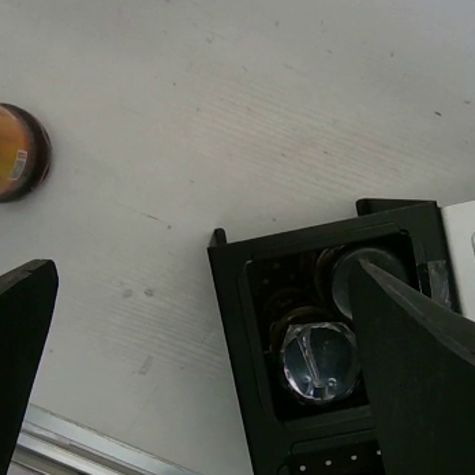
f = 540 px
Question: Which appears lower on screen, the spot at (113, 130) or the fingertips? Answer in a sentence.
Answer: The fingertips are lower in the photo.

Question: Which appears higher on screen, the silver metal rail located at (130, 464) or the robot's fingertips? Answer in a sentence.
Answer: The robot's fingertips are higher in the frame.

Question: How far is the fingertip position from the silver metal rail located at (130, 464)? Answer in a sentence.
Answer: Measured at the fingertips, my distance to the silver metal rail located at (130, 464) is 29.1 centimeters.

